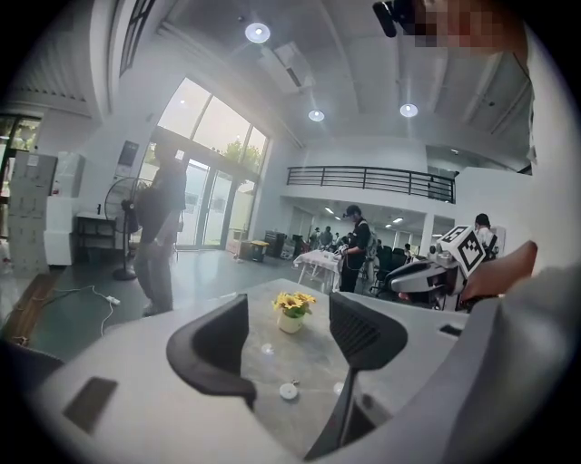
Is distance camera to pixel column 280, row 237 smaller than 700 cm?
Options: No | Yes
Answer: Yes
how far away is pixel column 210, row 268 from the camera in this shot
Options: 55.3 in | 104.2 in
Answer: 104.2 in
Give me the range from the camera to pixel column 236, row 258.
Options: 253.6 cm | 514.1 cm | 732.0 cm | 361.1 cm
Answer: 361.1 cm
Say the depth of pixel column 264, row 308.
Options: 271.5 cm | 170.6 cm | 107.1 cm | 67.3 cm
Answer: 67.3 cm
